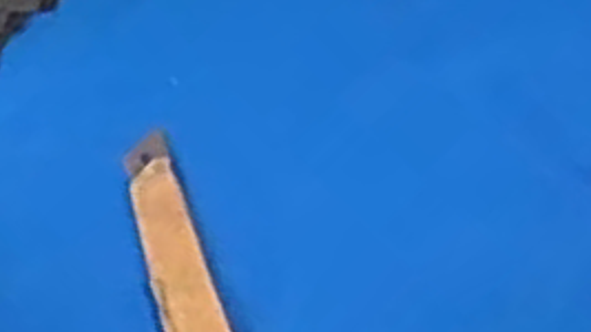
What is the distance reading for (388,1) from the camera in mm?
560

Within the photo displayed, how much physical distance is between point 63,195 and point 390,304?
13.7 centimetres

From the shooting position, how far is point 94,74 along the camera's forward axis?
1.845 feet

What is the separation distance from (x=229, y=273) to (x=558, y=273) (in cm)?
12.6

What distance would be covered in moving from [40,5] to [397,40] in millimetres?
154

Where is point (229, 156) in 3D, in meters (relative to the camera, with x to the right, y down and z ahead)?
(-0.027, -0.004, 0.543)

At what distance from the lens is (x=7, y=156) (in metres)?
0.551

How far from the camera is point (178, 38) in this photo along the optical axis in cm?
56.2

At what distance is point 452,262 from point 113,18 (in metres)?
0.177

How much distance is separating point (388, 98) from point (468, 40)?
4.1 cm

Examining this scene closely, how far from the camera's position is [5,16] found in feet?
1.901

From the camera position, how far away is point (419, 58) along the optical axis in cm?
55.2

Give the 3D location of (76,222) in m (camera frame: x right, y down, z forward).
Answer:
(-0.086, 0.022, 0.537)

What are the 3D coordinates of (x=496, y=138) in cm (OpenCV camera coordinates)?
(8.0, -1.1, 53.4)

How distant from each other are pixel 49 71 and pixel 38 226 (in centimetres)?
6.8

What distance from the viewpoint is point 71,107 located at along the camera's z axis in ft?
1.830

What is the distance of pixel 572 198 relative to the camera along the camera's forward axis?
52.0 cm

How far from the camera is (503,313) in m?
0.507
